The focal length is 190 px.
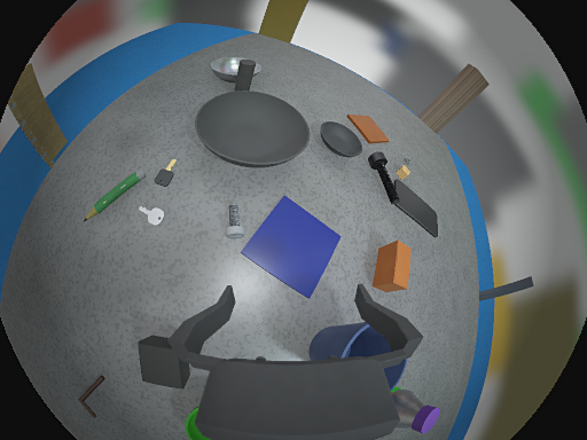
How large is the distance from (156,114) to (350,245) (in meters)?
0.409

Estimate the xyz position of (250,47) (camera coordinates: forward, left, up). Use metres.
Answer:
(0.471, 0.151, 0.607)

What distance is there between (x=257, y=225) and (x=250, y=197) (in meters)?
0.040

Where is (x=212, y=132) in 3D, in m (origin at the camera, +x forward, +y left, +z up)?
(0.256, 0.124, 0.135)

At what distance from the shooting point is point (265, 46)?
50.9 cm

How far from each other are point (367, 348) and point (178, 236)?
10.49 inches

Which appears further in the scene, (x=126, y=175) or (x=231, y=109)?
(x=231, y=109)

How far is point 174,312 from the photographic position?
0.166 metres

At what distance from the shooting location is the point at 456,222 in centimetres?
44.6

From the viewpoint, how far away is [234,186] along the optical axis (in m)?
0.250

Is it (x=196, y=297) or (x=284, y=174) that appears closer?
(x=196, y=297)

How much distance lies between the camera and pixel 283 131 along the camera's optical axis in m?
0.305

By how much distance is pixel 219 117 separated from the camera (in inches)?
10.57

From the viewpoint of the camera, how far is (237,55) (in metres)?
0.418

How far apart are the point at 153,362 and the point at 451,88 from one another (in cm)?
277.9

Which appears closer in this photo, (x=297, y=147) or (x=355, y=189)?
(x=297, y=147)

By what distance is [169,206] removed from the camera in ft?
0.683

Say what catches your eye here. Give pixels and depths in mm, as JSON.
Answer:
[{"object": "marker", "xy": [116, 193], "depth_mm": 174}, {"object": "key", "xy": [154, 215], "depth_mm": 194}, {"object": "cube", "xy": [162, 363], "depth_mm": 109}, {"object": "block", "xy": [392, 267], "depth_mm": 236}, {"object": "bowl", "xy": [251, 128], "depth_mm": 297}, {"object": "bolt", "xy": [234, 229], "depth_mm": 205}]
